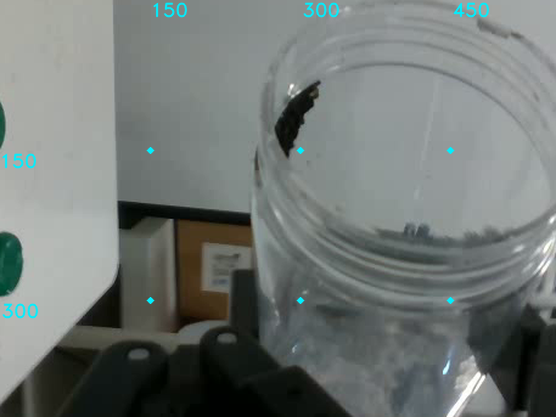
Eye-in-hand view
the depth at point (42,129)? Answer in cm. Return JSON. {"result_cm": 64.7}
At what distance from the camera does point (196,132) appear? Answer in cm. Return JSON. {"result_cm": 111.6}
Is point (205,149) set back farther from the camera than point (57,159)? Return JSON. {"result": true}
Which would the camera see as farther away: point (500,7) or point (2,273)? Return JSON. {"result": "point (500,7)"}
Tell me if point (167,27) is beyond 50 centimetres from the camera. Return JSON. {"result": true}
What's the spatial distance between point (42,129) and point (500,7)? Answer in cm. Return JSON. {"result_cm": 62.0}
